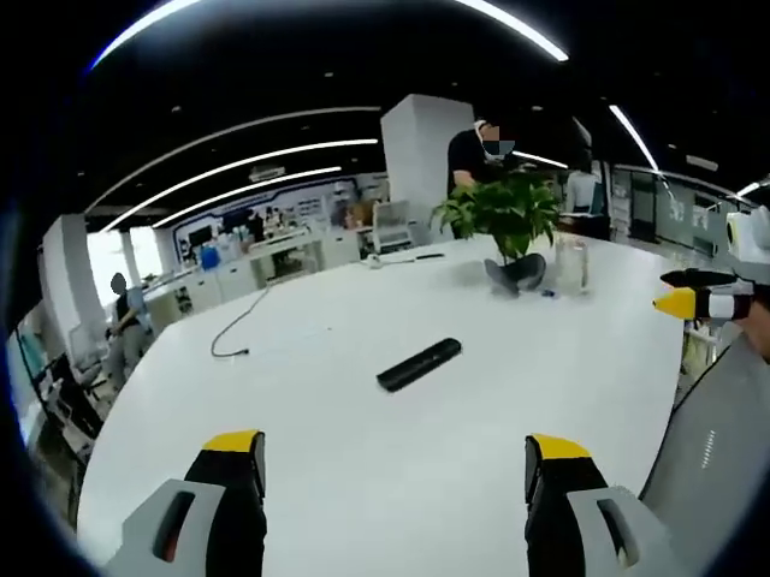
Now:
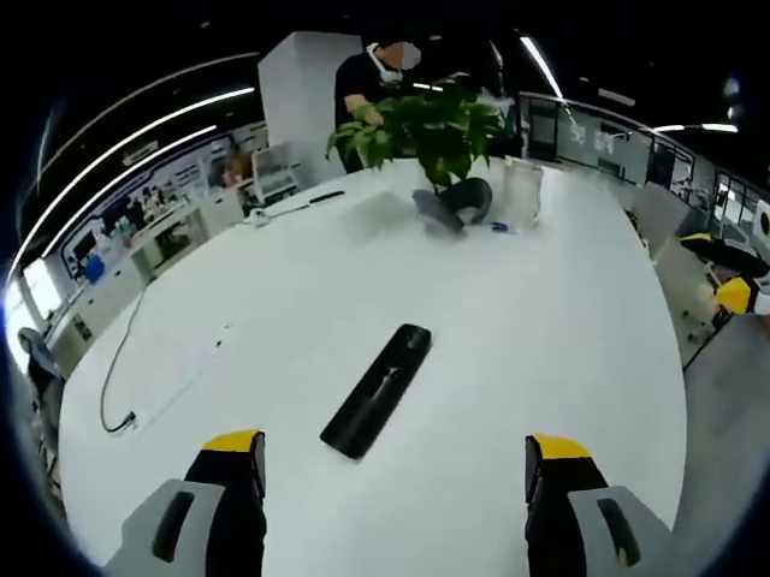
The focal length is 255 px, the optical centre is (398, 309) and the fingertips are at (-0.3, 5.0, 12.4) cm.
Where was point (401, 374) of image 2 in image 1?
[437, 360]
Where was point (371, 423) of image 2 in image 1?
[410, 377]
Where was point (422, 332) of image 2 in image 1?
[457, 345]
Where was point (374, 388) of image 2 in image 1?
[420, 361]
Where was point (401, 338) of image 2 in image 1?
[445, 344]
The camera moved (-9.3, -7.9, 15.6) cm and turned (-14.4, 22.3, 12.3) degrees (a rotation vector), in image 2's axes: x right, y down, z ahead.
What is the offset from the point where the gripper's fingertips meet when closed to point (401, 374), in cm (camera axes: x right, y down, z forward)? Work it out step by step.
In image 1: (437, 360)
Lens distortion: small
Without the rotation = (437, 360) rotated by (14.4, -22.3, -12.3) degrees = (340, 297)
Parallax in y = 297 - 374 = -77 px
Pixels from centre = 297 - 309 = -12 px
Depth = (focal length * move down - pixels from centre * move ahead) / parallax = (255 * (-7.9) - (-12) * 15.6) / (-77) = (-2014.5 - (-187.2)) / (-77) = -1827.3 / (-77) = 23.7 cm
Right of the camera: about 0.3 cm
Down from the camera: about 6.2 cm
From the fingertips = (right, down, depth) - fingertips = (0.3, 6.2, 23.7) - (-0.3, 5.0, 12.4) = (0.6, 1.2, 11.3) cm
Would closing now pinch that exact spot? no
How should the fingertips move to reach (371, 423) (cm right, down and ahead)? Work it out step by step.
In image 1: (410, 377)
Lens distortion: small
Without the rotation = (410, 377) rotated by (14.4, -22.3, -12.3) degrees = (317, 320)
Parallax in y = 320 - 423 = -103 px
Pixels from centre = 320 - 309 = 11 px
Depth = (focal length * move down - pixels from centre * move ahead) / parallax = (255 * (-7.9) - 11 * 15.6) / (-103) = (-2014.5 - 171.6) / (-103) = -2186.1 / (-103) = 21.2 cm
Right of the camera: about -2.4 cm
Down from the camera: about 10.3 cm
From the fingertips = (right, down, depth) - fingertips = (-2.4, 10.3, 21.2) - (-0.3, 5.0, 12.4) = (-2.1, 5.3, 8.8) cm
Would closing now pinch that exact spot? no
